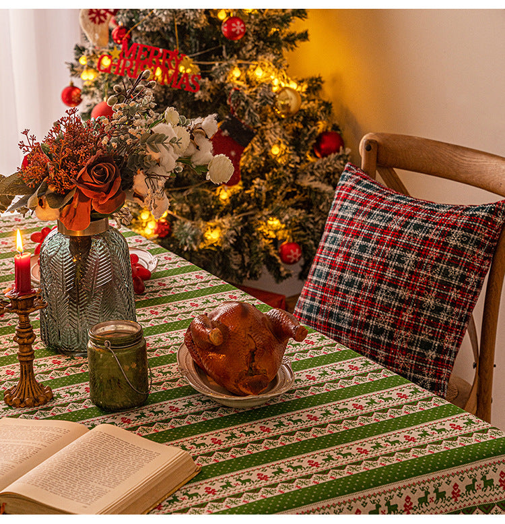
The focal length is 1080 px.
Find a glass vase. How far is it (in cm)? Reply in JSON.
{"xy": [83, 284], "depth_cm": 154.2}
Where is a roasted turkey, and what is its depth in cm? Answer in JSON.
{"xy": [241, 344], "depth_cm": 141.4}
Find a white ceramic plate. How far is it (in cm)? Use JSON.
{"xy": [137, 251], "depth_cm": 200.0}
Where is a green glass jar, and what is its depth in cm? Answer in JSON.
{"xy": [118, 365], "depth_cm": 141.0}
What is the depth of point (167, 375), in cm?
153.8
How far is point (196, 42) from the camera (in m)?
2.848
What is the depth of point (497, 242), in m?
1.784
